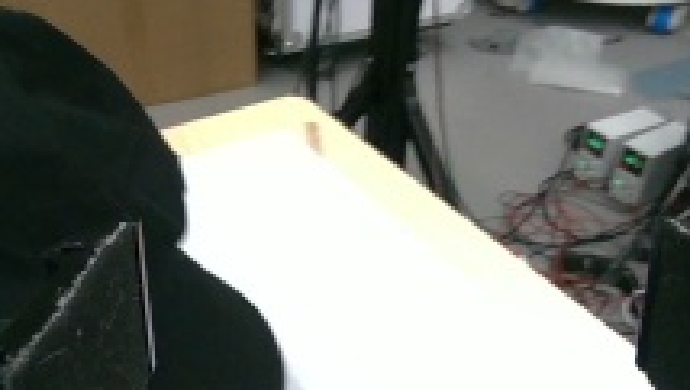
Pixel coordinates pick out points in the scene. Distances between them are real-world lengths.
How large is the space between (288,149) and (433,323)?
0.845 feet

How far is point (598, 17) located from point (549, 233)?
1.482m

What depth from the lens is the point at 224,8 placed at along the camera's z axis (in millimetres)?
2050

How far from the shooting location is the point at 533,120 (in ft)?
7.004

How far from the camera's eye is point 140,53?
6.565 feet

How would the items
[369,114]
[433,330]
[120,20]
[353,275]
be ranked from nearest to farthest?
1. [433,330]
2. [353,275]
3. [369,114]
4. [120,20]

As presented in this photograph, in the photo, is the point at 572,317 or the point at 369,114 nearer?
the point at 572,317

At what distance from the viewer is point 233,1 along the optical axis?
6.737 ft

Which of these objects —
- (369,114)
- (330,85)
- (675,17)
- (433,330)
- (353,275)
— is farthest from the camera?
(675,17)

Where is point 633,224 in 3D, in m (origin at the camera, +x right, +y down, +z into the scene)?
(0.680, 0.070, 1.673)

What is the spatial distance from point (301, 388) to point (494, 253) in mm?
212

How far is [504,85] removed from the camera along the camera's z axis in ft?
7.630

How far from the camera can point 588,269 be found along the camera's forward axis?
60.25 inches

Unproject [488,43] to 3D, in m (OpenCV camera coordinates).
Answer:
(0.523, -0.553, 2.610)

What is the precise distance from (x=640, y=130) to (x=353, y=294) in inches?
57.15

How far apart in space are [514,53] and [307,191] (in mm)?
2094

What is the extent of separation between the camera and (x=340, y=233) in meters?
0.566

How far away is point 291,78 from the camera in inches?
89.36

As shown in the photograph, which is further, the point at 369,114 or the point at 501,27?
the point at 501,27

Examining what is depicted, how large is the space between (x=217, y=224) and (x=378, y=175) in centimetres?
16.7

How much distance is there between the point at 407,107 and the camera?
5.107 ft

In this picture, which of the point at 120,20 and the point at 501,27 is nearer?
the point at 120,20

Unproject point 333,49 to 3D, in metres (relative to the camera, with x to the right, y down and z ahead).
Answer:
(-0.038, -0.464, 2.276)
